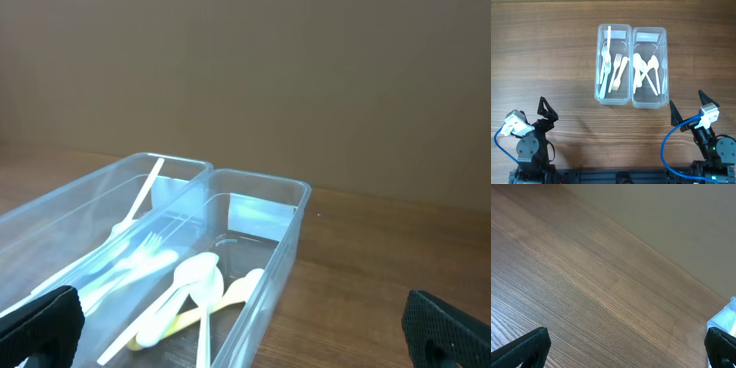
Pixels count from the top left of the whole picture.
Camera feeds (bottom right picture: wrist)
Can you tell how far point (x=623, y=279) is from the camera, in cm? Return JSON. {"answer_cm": 40.5}
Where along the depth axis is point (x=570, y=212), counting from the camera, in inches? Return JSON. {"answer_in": 20.8}
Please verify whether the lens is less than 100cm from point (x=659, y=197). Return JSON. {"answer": true}
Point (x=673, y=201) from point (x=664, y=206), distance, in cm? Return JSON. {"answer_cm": 3.3}
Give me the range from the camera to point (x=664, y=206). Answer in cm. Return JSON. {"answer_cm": 53.4}
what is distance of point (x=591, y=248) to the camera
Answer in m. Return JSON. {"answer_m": 0.436}
